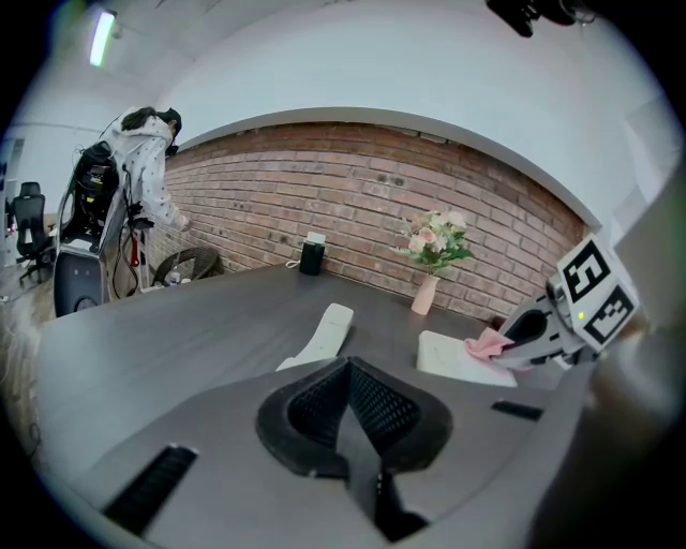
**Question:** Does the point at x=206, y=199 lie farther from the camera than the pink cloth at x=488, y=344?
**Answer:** yes

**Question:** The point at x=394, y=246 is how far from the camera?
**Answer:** 24.6 inches

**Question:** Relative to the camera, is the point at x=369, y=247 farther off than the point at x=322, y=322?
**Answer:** yes

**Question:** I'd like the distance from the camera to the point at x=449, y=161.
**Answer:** 19.8 inches

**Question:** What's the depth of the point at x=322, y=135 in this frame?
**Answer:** 24.1 inches

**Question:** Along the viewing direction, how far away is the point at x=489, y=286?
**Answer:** 21.4 inches

